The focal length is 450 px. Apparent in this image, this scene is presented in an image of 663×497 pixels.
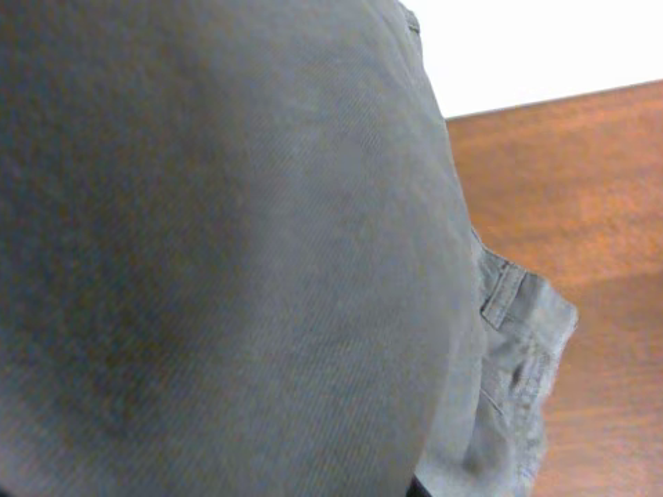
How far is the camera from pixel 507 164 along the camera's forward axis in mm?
344

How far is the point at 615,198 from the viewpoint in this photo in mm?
328

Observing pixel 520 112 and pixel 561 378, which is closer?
pixel 561 378

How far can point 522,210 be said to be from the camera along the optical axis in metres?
0.334

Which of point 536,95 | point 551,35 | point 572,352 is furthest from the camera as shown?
point 536,95

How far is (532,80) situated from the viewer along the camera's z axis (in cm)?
32.7

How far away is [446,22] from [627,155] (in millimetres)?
185

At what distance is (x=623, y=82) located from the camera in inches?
13.60

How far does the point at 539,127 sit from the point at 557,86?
0.108 feet

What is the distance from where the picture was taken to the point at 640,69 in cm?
33.3

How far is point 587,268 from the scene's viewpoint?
0.318 meters

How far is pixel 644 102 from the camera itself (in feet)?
1.127

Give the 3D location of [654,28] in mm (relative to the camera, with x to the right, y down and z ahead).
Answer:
(215, -147, 292)

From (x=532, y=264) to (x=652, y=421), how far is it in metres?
0.127

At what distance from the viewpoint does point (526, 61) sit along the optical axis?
30.5cm

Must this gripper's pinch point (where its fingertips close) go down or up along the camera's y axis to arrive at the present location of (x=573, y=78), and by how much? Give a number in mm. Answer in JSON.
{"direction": "up", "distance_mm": 163}

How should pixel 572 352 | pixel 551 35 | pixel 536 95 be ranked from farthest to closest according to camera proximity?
pixel 536 95 > pixel 572 352 > pixel 551 35

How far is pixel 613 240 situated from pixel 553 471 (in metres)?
0.167

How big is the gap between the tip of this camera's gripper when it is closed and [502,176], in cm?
29.4

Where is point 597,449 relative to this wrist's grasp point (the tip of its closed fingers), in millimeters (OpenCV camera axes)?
(175, 99, 195)

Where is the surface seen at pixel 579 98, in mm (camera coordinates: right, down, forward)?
(198, -119, 351)

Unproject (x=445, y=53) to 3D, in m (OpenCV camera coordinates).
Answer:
(0.073, -0.126, 0.287)

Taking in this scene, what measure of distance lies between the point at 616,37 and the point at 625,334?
20.2 centimetres

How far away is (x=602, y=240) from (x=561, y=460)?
0.156m

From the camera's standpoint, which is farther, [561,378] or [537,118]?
[537,118]
